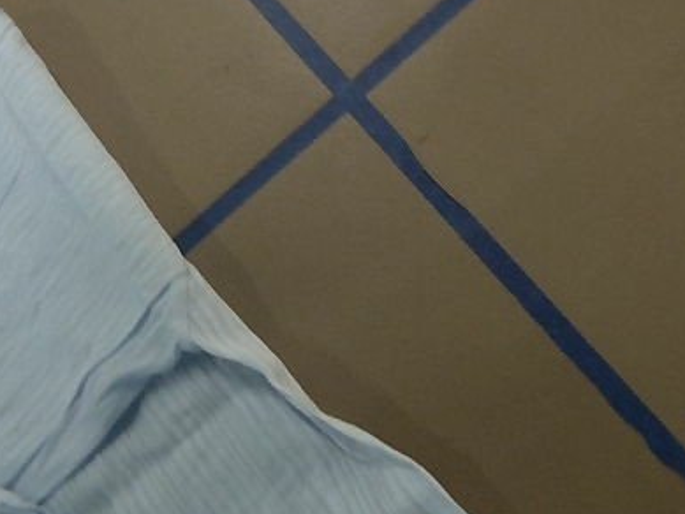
Between pixel (159, 46) and pixel (567, 213), which is at greater depth? Answer in a sentence.
Answer:
Pixel (159, 46) is further away.
Which of these is closer to the viewer: pixel (182, 173) or pixel (546, 393)? Answer in a sentence.
Answer:
Pixel (546, 393) is in front.
Distance from pixel (546, 393) to pixel (567, 213)? Tell me briefly.
Answer:
Close to 7.1 centimetres.
is pixel (205, 13) further away than 17 centimetres from cam
(Y/N)
Answer:
Y.
Estimate the camera's range to pixel (370, 242). Tell me briefly.
Answer:
Approximately 34.2 centimetres.
Camera distance of pixel (18, 342)? Answer in a sentence.
Answer:
I'd say 36.3 centimetres.
Let me check the distance from pixel (205, 13) to pixel (18, 342). Tell me briefly.
Answer:
Best guess: 17.5 centimetres.
